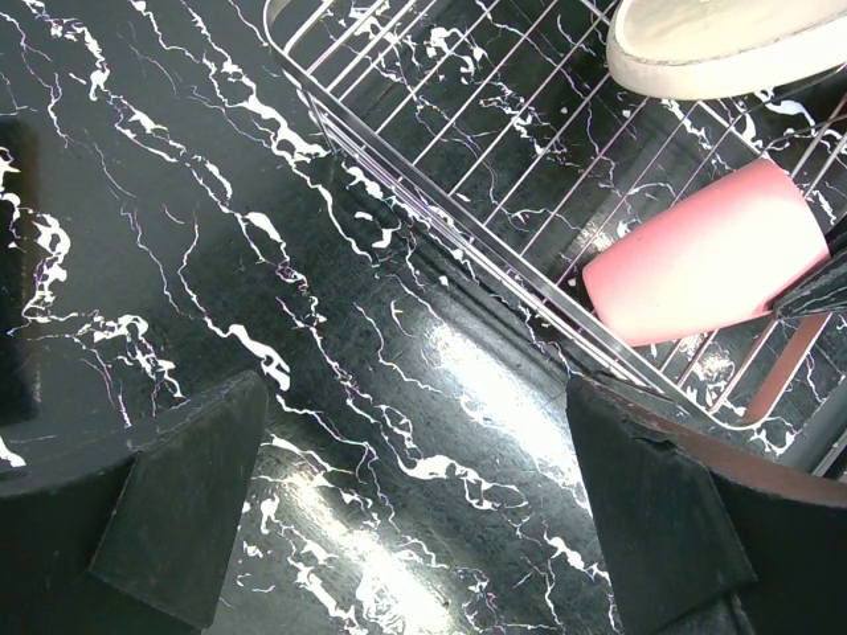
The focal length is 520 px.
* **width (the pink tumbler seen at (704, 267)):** 2.8 inches
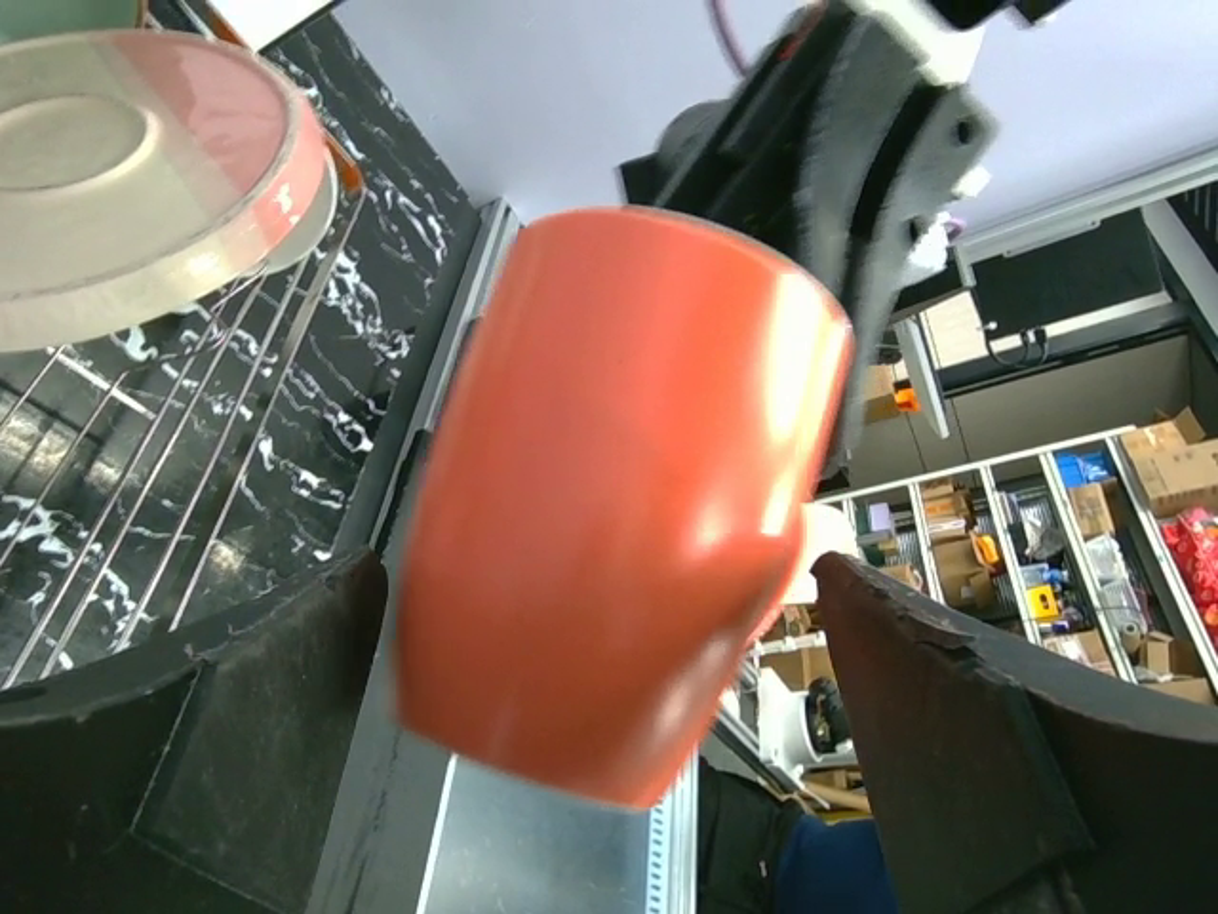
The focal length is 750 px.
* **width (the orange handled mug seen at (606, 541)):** 2.8 inches
